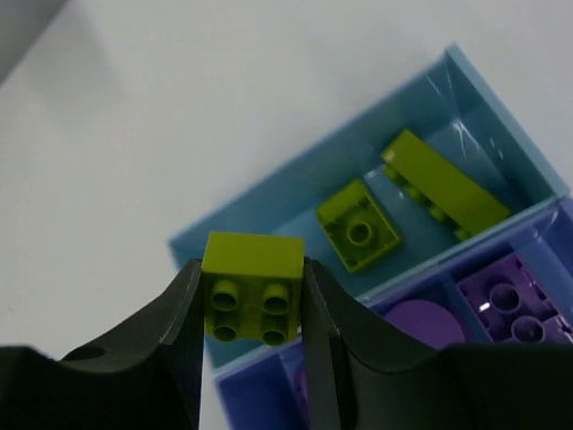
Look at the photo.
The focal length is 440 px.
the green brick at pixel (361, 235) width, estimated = 3cm.
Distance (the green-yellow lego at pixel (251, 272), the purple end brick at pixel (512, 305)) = 13cm.
